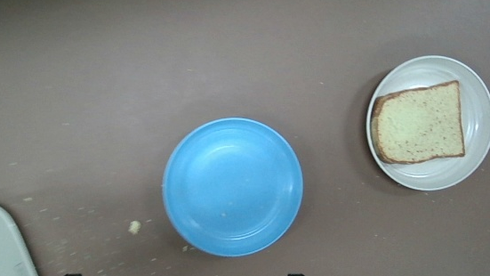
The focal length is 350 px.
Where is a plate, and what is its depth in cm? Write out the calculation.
Position in the image: (232, 187)
Opposite edges: (183, 236), (282, 137)
Span in the image = sqrt((282 - 183)^2 + (236 - 137)^2) = 140 px
True span ≈ 20.0 cm
Depth = focal length * true span / span in the image = 350 * 20.0 / 140 = 50.0 cm
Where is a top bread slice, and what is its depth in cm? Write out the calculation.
Position in the image: (415, 122)
Opposite edges: (412, 89), (422, 161)
Span in the image = sqrt((422 - 412)^2 + (161 - 89)^2) = 73 px
True span ≈ 10.8 cm
Depth = focal length * true span / span in the image = 350 * 10.8 / 73 = 51.8 cm
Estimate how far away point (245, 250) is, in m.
0.503
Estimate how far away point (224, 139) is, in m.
0.494
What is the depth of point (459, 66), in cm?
50.3
